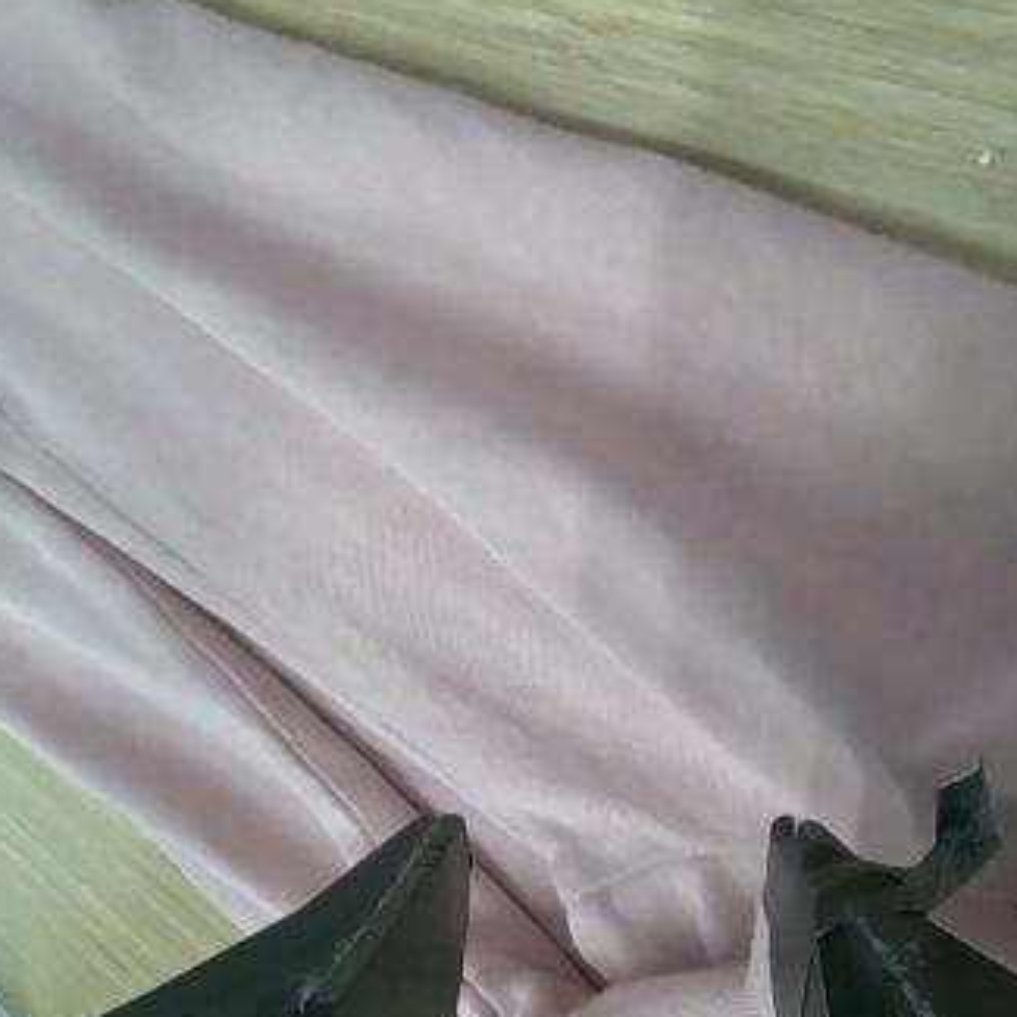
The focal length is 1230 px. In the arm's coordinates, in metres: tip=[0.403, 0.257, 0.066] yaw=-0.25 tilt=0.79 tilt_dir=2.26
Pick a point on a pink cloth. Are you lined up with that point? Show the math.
Pink cloth: at (495, 455)
Going straight down, the gripper lands at: (779, 730)
Error right in the picture ≈ -0.054 m
Error up in the picture ≈ 0.031 m
Picture right, in the arm's axes = (cos(yaw), sin(yaw)) = (cos(-0.25), sin(-0.25)) = (0.969, -0.247)
Picture up, in the arm's axes = (-sin(yaw), cos(yaw)) = (0.247, 0.969)
Move = error right * picture right + error up * picture up = -0.054 * (0.969, -0.247) + 0.031 * (0.247, 0.969) = (-0.045, 0.043) m
New position = tip + move = (0.403, 0.257) + (-0.045, 0.043) = (0.358, 0.300) m
Distance to move = sqrt((-0.045)^2 + 0.043^2) = 0.062 m
Lined up (within 0.02 m)? 0.062 >= 0.02, so no
